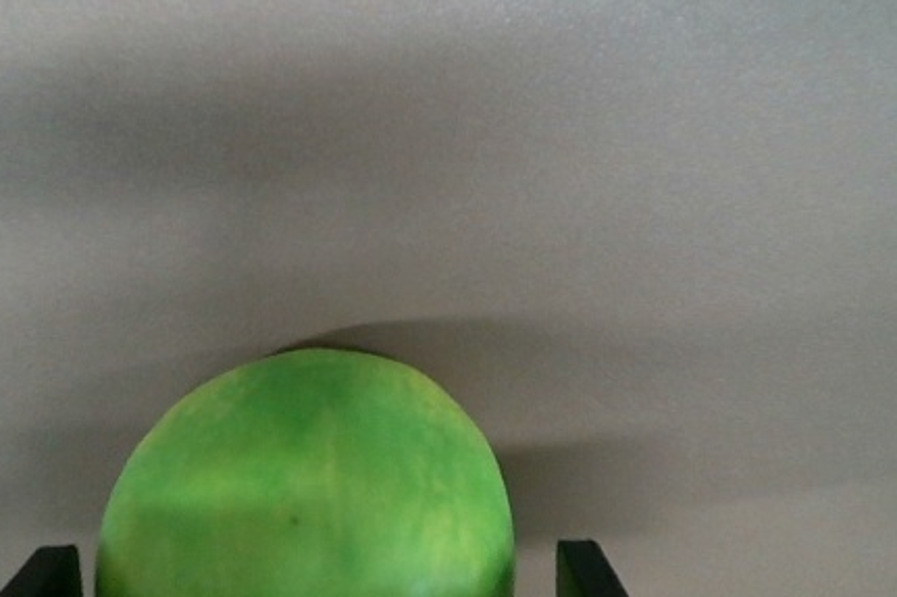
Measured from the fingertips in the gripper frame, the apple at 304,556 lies 0.0 cm left, 2.0 cm up and 3.8 cm back.
